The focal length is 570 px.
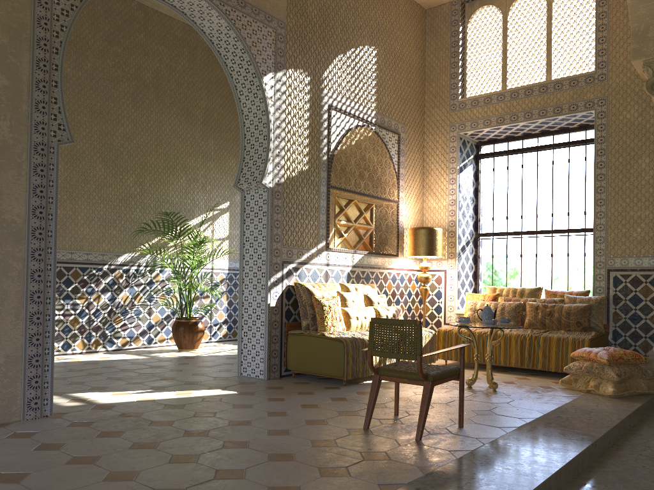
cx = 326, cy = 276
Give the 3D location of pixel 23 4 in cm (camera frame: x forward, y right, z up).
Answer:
(618, -332, 297)

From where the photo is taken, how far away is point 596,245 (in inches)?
421

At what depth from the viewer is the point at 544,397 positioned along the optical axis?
803cm

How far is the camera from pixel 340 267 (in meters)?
10.6

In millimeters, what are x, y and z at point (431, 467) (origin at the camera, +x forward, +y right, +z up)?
(4825, 891, -1635)

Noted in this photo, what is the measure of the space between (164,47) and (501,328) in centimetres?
1040

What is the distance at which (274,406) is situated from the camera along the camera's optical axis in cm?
713

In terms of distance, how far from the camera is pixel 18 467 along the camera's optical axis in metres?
4.65

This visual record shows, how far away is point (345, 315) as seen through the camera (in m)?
9.58

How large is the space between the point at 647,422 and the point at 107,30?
12646 millimetres

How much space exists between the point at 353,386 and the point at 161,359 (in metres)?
4.56

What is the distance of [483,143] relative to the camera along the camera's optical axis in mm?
13169

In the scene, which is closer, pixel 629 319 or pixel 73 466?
pixel 73 466

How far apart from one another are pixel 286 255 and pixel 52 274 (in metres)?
3.92

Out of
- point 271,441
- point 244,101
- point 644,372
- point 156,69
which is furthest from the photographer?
point 156,69

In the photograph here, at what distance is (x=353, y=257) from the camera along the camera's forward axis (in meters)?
10.9

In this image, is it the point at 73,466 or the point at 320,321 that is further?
the point at 320,321

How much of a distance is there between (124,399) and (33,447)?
2.20 metres

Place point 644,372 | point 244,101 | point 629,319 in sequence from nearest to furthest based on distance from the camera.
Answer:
point 644,372 < point 244,101 < point 629,319

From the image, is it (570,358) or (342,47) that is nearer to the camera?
(570,358)

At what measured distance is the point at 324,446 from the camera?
17.7ft

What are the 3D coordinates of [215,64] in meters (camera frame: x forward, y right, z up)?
(14.76, -2.91, 5.53)

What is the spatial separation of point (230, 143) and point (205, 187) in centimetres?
152
